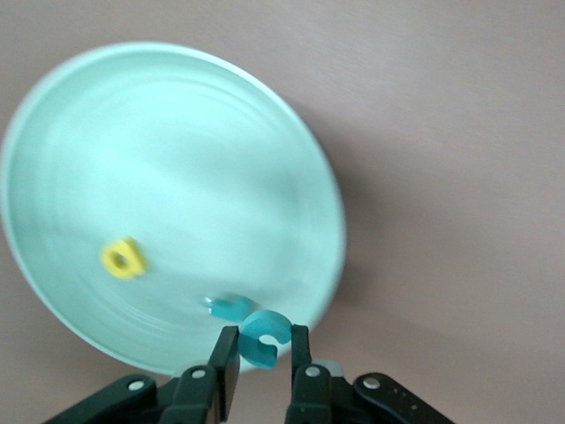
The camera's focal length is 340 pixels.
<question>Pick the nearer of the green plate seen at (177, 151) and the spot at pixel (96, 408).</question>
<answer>The spot at pixel (96, 408) is closest.</answer>
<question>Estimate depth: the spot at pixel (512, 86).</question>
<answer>Approximately 17.7 centimeters.</answer>
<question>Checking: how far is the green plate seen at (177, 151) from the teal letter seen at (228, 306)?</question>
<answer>~10.3 centimeters</answer>
